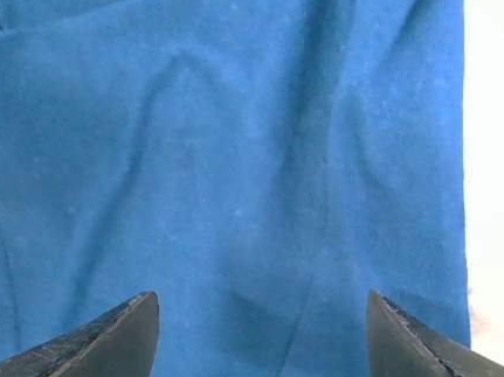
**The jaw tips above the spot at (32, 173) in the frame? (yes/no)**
No.

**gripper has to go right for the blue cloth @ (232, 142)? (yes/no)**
No

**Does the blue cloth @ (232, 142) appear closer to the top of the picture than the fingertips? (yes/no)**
Yes.

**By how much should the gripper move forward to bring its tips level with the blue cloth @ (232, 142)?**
Close to 62 mm.

